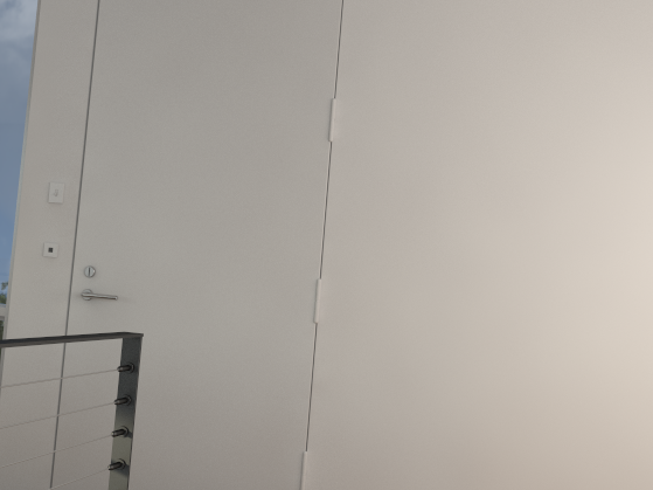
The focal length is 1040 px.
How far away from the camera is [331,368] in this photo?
11.0ft

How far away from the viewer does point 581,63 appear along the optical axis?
3236 mm

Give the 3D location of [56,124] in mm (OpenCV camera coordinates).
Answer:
(-960, -428, 3632)

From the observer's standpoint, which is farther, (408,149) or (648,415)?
(408,149)

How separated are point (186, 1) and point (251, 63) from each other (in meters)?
0.33

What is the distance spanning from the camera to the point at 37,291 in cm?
361

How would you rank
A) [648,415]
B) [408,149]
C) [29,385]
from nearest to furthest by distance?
[648,415], [408,149], [29,385]

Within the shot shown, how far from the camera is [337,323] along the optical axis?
3367mm

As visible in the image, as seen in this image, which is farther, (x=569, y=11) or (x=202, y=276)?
(x=202, y=276)

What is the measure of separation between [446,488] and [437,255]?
0.72m

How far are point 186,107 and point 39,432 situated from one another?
1235mm

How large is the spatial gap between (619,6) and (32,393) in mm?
2336

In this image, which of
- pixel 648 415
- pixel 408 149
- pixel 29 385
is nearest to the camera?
pixel 648 415

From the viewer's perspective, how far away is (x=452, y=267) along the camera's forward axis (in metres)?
3.29

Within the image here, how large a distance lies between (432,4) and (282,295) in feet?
3.50

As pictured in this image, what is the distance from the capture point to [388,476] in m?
3.30

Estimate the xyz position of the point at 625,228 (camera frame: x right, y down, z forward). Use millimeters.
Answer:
(906, -51, 3182)

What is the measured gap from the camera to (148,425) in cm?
349

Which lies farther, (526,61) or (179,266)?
(179,266)

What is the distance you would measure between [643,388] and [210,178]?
1.52 meters

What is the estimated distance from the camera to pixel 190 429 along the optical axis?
11.3 ft

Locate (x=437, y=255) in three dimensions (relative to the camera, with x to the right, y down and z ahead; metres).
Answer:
(0.35, 0.03, 3.31)

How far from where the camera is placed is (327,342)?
3371mm
